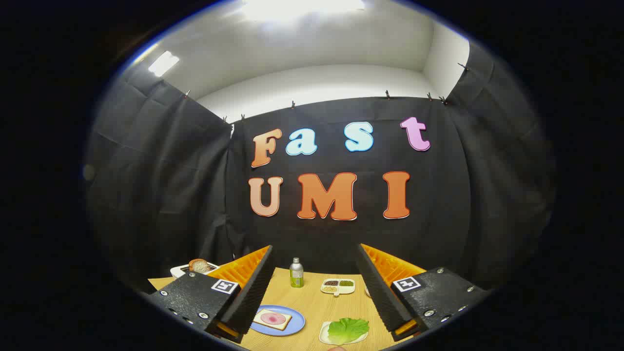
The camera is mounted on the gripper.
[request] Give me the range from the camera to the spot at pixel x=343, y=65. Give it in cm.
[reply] 167
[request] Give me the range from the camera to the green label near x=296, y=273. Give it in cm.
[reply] 61
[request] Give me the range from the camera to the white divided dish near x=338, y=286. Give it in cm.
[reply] 60
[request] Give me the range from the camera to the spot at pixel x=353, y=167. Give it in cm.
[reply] 99
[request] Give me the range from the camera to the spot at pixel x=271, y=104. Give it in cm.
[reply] 159
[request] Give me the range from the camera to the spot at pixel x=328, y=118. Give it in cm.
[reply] 117
